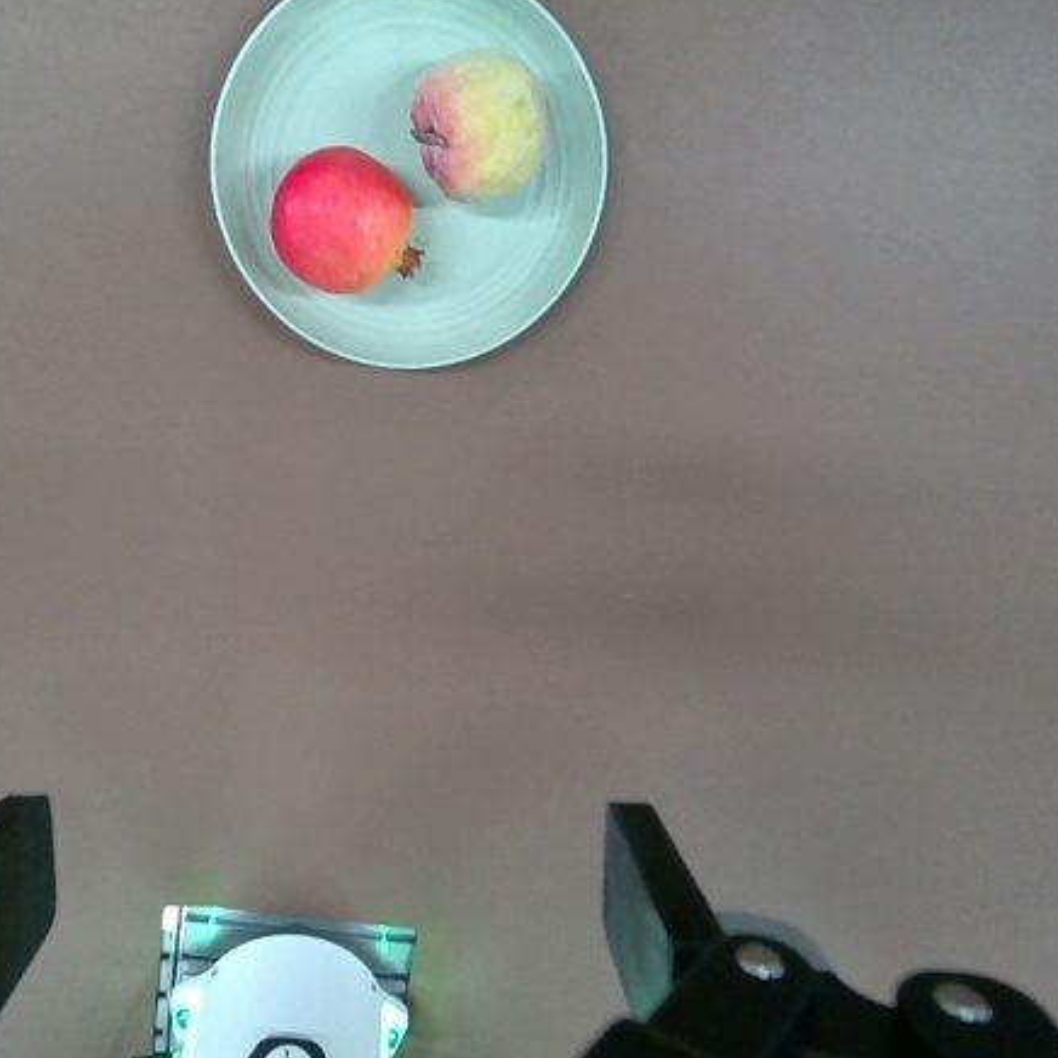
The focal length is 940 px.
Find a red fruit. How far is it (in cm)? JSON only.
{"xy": [340, 217], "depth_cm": 49.2}
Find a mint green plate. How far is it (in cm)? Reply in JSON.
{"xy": [326, 76], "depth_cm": 53.7}
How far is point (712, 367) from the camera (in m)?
0.592
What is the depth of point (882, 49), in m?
0.539
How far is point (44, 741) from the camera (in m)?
0.658
